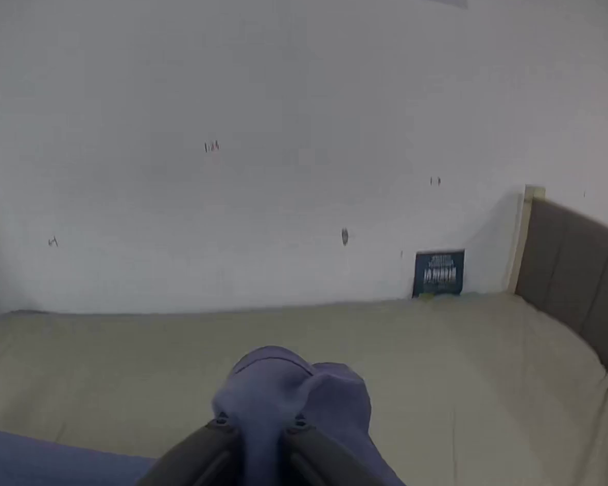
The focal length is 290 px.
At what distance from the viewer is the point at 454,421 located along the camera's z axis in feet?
1.29

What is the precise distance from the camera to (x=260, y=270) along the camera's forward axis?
83.2 centimetres

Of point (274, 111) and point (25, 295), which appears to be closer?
point (274, 111)

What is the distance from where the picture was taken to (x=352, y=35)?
651 millimetres

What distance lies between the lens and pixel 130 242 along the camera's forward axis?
2.545 feet

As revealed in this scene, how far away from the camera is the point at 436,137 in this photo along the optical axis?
746 mm

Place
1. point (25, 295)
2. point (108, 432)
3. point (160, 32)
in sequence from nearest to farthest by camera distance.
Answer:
point (108, 432), point (160, 32), point (25, 295)

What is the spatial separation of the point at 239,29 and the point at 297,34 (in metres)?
0.15

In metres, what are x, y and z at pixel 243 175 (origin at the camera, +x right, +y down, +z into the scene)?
(-0.154, -0.179, 0.748)

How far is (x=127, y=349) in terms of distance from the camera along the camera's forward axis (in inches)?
24.35

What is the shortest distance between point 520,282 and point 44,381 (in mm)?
1387

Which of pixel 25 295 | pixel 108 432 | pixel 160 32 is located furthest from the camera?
pixel 25 295

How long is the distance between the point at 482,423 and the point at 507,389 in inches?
4.30

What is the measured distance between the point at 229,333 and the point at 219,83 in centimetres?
64.7

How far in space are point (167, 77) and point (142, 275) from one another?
58.8 centimetres

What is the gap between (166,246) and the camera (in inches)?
31.08

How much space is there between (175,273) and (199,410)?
0.47 metres

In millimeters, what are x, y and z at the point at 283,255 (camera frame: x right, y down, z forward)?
(-56, 36, 823)

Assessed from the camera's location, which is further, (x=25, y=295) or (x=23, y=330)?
(x=25, y=295)

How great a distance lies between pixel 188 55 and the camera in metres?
0.63

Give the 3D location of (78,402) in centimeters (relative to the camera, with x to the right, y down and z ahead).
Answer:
(-46.9, 32.7, 42.3)

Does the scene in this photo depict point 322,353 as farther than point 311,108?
No

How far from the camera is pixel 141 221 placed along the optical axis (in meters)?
0.76
